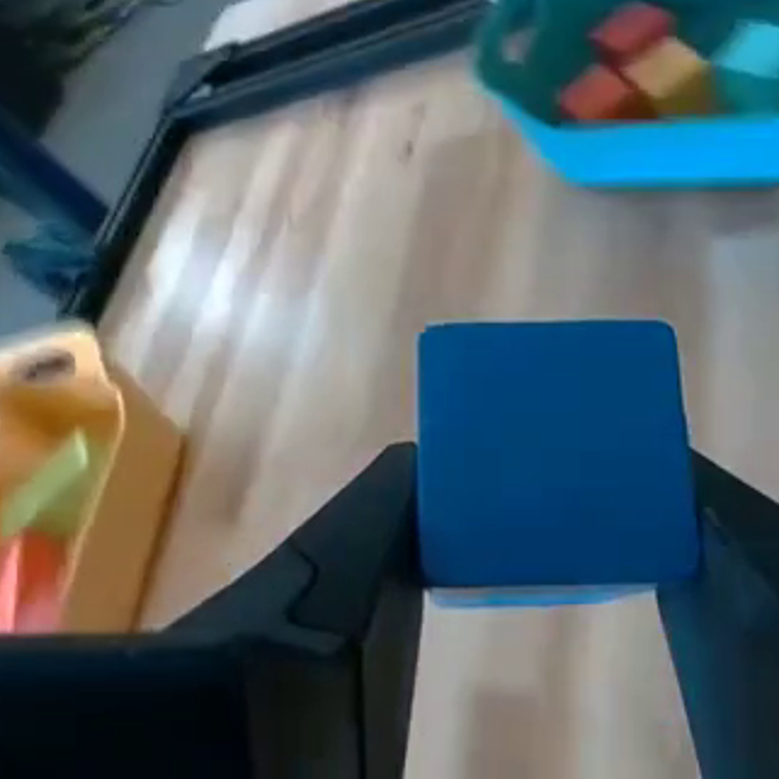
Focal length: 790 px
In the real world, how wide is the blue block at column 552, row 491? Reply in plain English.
I'd put it at 29 mm.
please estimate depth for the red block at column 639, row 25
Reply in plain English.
Roughly 400 mm.
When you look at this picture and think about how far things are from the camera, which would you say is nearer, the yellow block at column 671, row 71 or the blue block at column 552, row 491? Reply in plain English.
Going with the blue block.
